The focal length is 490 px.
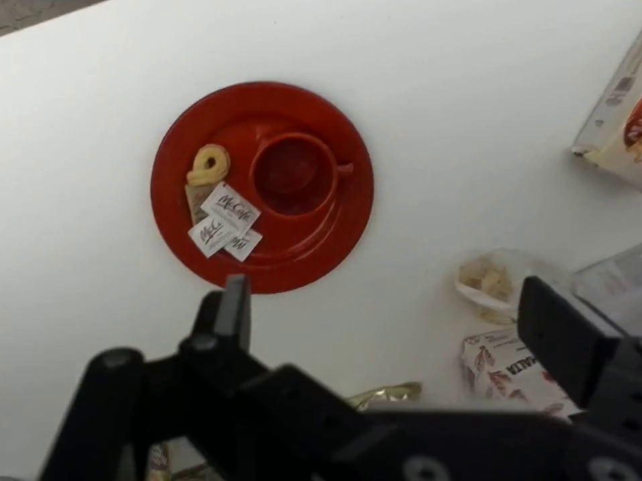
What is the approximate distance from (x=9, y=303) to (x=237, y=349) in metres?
0.610

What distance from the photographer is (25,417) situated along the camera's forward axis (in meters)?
0.656

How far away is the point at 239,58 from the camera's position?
1.738 feet

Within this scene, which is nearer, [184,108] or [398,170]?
[184,108]

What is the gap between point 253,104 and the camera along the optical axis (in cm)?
53.9

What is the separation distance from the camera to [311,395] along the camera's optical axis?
90mm

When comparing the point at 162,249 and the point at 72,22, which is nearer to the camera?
the point at 72,22

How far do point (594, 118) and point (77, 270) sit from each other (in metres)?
0.651

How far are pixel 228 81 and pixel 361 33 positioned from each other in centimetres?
15.5

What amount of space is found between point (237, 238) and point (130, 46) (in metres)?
0.239

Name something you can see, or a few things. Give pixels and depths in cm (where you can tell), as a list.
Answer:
- ring biscuit (206, 176)
- white counter (49, 201): 55.4 cm
- red plate (344, 234): 60.3 cm

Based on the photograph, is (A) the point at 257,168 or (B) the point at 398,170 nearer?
(A) the point at 257,168

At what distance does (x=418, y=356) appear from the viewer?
0.711m

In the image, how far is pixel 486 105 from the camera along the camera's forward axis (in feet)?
1.939

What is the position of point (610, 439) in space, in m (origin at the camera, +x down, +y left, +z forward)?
(0.032, -0.047, 0.083)

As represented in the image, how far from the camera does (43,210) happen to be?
55.6 cm

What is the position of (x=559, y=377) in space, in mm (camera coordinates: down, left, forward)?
(39, -67, 143)

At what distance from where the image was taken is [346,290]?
65.6cm
